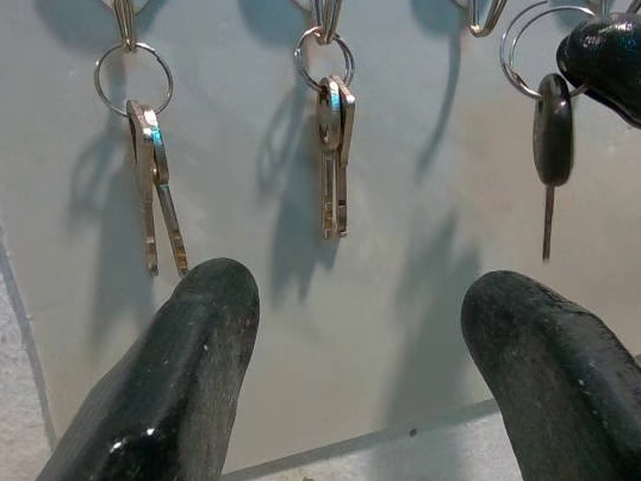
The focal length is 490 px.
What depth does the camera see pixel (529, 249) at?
0.211 m

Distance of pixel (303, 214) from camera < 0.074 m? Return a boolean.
False

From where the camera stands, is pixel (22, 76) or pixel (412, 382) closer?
Pixel (22, 76)

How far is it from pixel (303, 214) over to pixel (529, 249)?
0.104 m

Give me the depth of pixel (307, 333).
0.190 m

